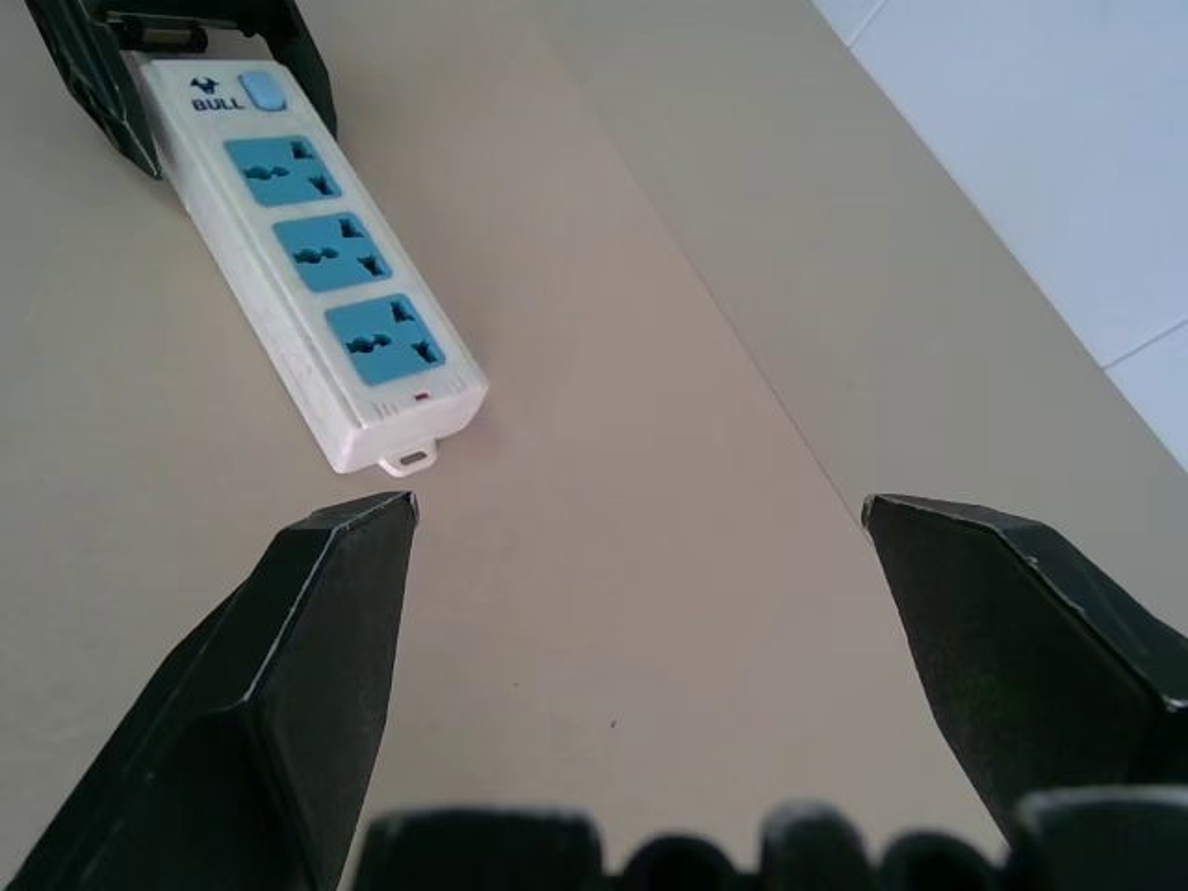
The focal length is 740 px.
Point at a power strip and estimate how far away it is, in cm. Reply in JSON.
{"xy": [377, 370], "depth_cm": 25.0}
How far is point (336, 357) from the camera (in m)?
0.244
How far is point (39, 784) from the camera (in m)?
0.183
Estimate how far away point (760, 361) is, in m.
0.417
